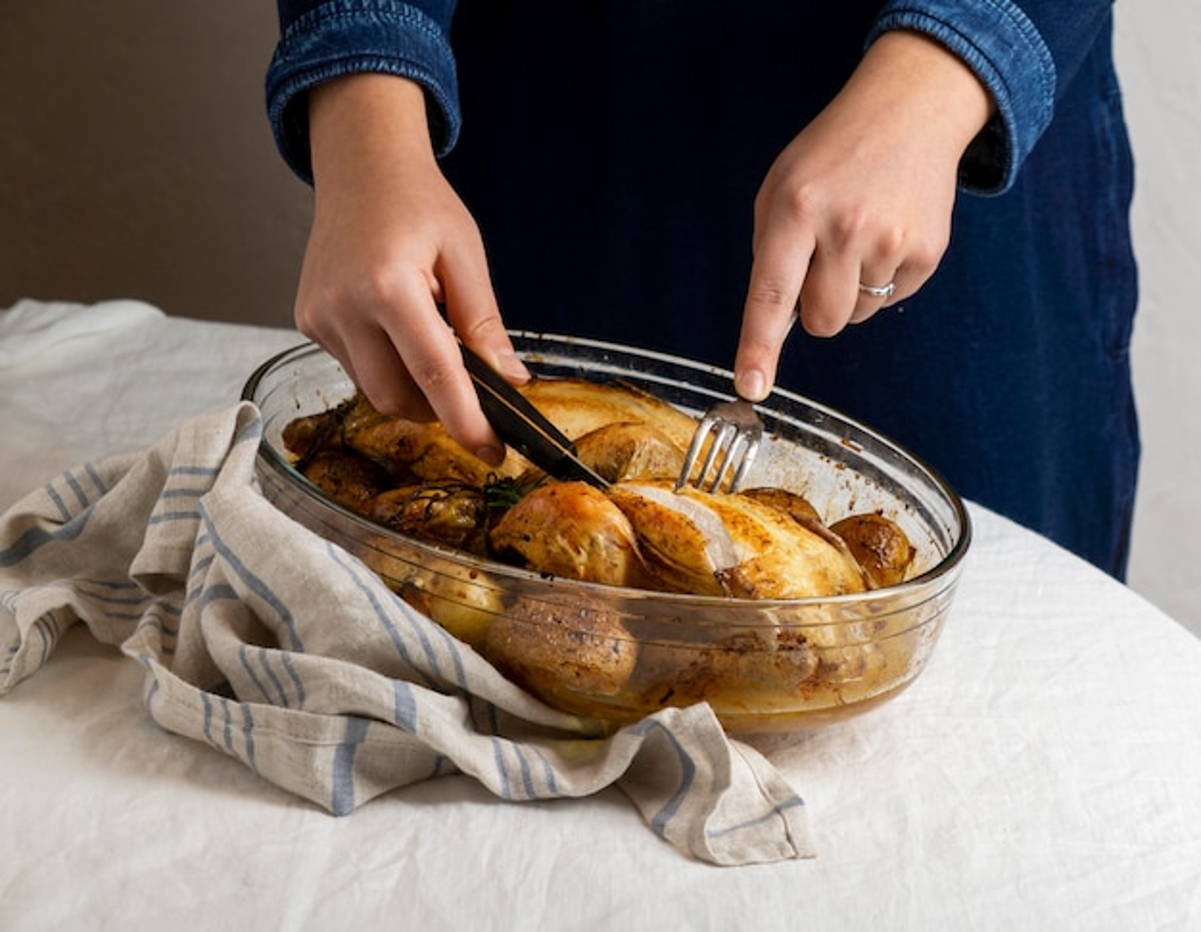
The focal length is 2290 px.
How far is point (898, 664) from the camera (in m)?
1.07
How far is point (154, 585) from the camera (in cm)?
114.0
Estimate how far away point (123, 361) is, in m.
1.51
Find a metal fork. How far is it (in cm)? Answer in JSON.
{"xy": [724, 445], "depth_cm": 115.5}
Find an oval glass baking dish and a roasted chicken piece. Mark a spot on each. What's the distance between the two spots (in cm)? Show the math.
Oval glass baking dish: at (659, 626), depth ≈ 100.7 cm
Roasted chicken piece: at (731, 545), depth ≈ 104.1 cm
Gap in the image plane ≈ 4.8 cm
Depth gap = 104.1 - 100.7 = 3.4 cm
Straight-line distance = √(gap in the image plane² + depth gap²) = √(4.8² + 3.4²) = 5.9 cm
